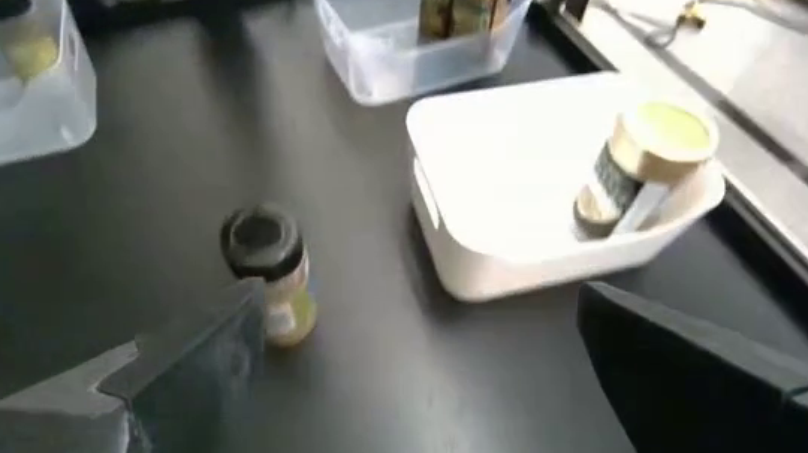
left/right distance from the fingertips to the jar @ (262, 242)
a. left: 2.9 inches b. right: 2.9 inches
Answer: a.
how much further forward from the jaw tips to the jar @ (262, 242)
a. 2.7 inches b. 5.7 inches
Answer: b.
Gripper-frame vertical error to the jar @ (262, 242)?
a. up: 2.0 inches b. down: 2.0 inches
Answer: b.
